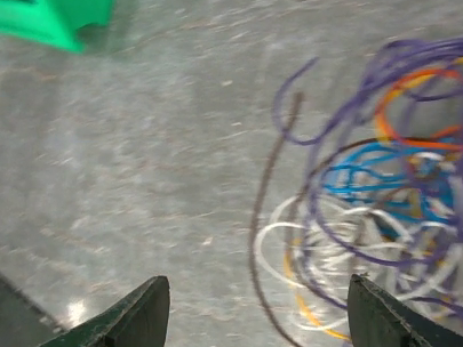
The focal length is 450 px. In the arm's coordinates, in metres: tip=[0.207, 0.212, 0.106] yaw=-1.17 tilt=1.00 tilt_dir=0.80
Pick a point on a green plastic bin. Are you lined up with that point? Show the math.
Green plastic bin: at (38, 0)
Spot straight below the gripper: (353, 269)
Offset right in the picture ≈ -0.173 m
Offset up in the picture ≈ 0.161 m
Picture right, in the arm's axes = (cos(yaw), sin(yaw)) = (cos(-1.17), sin(-1.17)) = (0.390, -0.921)
Picture up, in the arm's axes = (-sin(yaw), cos(yaw)) = (0.921, 0.390)
Move = offset right × picture right + offset up × picture up = -0.173 × (0.390, -0.921) + 0.161 × (0.921, 0.390) = (0.081, 0.222) m
Goal = tip + move = (0.207, 0.212) + (0.081, 0.222) = (0.288, 0.434) m
Length of the move = √(0.081² + 0.222²) = 0.236 m
Lined up (within 0.02 m)? 0.236 ≥ 0.02, so no
